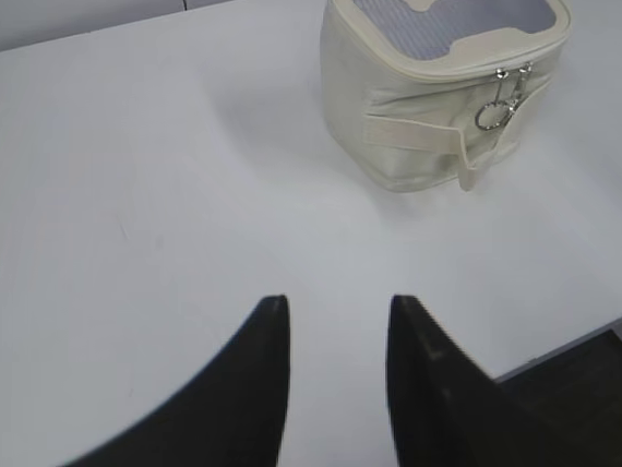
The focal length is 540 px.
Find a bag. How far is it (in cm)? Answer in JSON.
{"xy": [441, 42], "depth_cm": 39.9}
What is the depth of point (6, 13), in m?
0.624
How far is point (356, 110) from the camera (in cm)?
44.2
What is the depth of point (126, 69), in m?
0.606
